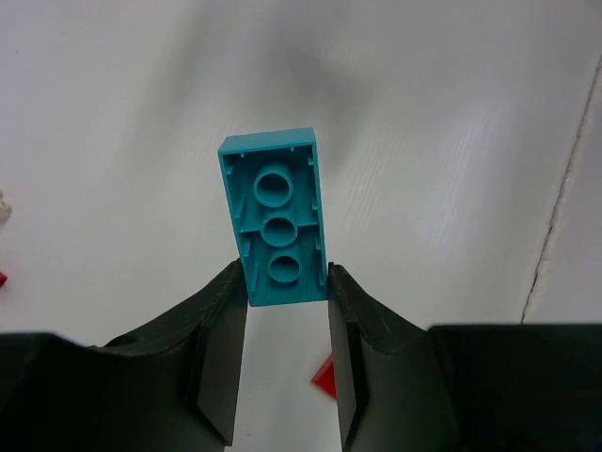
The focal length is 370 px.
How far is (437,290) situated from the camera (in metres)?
0.34

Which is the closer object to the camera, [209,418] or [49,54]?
[209,418]

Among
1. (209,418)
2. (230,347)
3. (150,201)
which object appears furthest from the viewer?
(150,201)

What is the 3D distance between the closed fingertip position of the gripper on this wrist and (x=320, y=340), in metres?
0.21

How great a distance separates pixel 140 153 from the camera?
13.47 inches

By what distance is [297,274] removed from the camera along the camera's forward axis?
0.443 feet

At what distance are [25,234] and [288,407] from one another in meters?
0.29

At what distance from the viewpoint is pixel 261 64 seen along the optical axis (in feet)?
1.15

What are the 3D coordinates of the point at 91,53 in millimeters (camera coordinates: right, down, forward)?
(-202, -164, 346)

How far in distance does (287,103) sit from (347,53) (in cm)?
7.6

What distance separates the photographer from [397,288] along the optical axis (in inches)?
13.48

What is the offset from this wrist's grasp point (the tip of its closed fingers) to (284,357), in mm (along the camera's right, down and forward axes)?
(-12, 101, 187)

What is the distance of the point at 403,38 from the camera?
1.166 feet

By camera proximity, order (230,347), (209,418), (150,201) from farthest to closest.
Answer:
1. (150,201)
2. (230,347)
3. (209,418)

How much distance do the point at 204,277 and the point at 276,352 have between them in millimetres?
95

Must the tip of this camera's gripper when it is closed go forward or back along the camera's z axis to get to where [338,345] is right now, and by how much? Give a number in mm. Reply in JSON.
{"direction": "back", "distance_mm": 43}

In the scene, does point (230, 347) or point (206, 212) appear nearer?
point (230, 347)

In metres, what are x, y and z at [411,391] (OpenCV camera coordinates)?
(0.013, 0.021, 0.046)

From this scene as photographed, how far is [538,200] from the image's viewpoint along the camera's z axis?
350 millimetres

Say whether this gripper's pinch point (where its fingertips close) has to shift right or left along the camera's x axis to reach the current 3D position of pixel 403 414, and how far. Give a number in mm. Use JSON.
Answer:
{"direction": "right", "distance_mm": 20}

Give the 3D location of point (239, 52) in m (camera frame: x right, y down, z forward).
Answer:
(-0.062, -0.166, 0.350)

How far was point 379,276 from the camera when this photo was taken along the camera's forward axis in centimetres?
34.3

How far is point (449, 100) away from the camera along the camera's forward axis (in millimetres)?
353

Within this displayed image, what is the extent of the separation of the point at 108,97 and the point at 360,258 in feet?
0.92

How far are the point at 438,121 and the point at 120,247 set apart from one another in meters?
0.32

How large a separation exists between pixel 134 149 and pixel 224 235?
117 millimetres

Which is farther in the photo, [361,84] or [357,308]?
[361,84]
